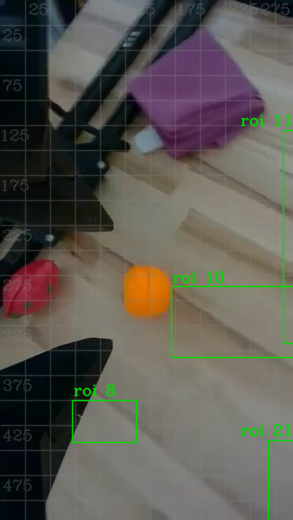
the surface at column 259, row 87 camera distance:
331 mm
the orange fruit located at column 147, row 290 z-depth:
250 mm
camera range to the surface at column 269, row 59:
338 mm
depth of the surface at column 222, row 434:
256 mm
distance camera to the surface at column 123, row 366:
286 mm
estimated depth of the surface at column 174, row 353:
280 mm
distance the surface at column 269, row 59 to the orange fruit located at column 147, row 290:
343 mm
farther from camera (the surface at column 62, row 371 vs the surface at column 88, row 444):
The surface at column 88, row 444
